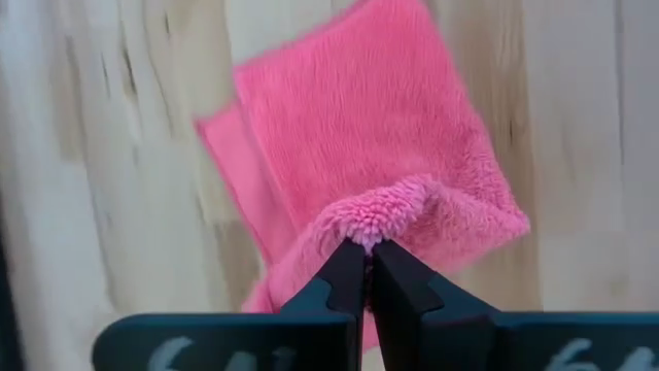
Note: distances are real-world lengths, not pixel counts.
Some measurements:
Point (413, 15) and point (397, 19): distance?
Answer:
0.009 meters
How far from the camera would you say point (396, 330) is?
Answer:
0.071 meters
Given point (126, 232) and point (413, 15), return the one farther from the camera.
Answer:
point (126, 232)
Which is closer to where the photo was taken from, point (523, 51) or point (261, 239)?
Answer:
point (523, 51)
